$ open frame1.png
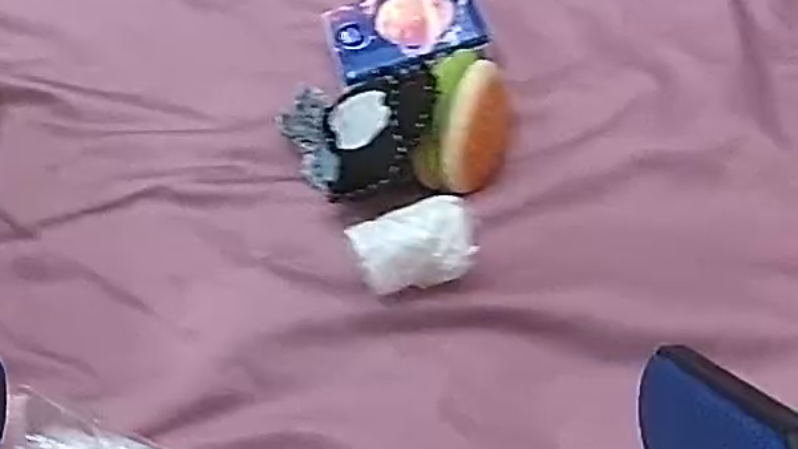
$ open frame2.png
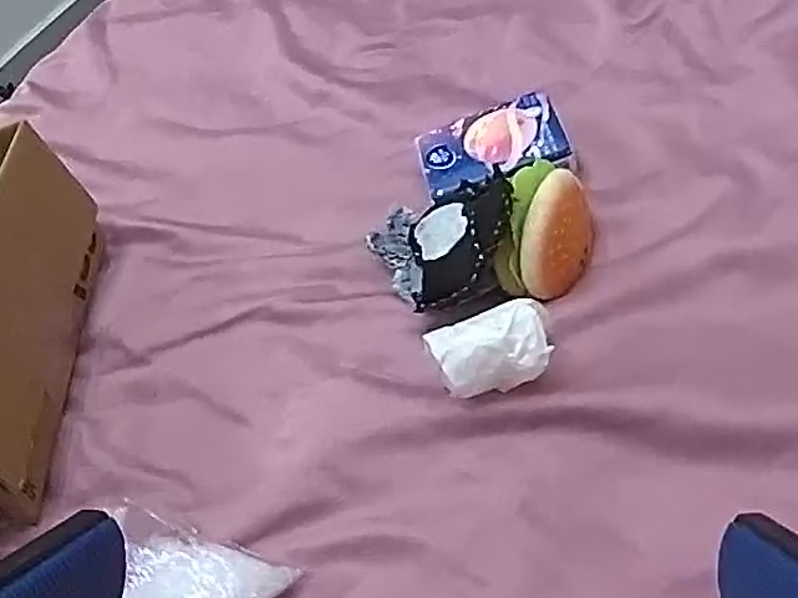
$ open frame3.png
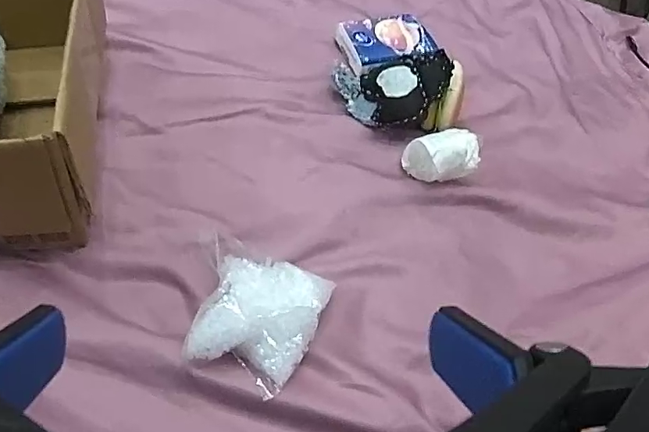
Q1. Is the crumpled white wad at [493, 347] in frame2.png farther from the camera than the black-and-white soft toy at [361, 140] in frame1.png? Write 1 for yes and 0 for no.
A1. 0

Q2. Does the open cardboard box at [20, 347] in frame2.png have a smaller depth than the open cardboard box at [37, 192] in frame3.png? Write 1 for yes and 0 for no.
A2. 0

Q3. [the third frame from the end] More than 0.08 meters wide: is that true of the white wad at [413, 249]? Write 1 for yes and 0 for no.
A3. 0

